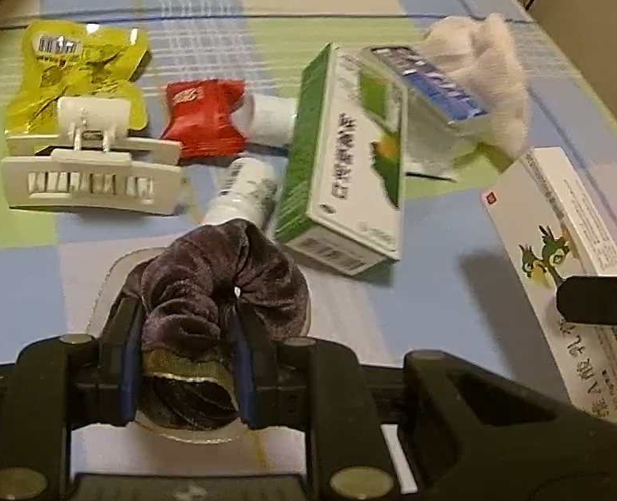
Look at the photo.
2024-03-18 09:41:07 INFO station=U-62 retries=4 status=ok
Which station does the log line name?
Station U-62
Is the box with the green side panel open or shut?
The box with the green side panel looks shut.
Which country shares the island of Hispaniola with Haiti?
The Dominican Republic shares Hispaniola with Haiti.
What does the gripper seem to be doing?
It seems to be picking up or putting down a velvet scrunchie among small items on a checked cloth.
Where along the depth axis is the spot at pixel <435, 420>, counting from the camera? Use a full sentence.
The spot at pixel <435, 420> is at a depth of 3.3 inches.
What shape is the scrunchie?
It is a rounded, gathered ring with a small hole in the middle.
